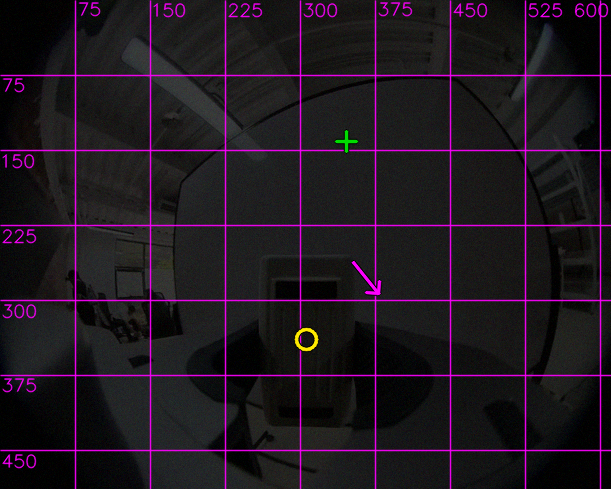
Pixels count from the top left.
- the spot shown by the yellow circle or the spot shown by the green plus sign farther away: the spot shown by the green plus sign
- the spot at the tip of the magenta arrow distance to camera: 210 millimeters
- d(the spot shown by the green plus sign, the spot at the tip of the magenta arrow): 298 millimeters
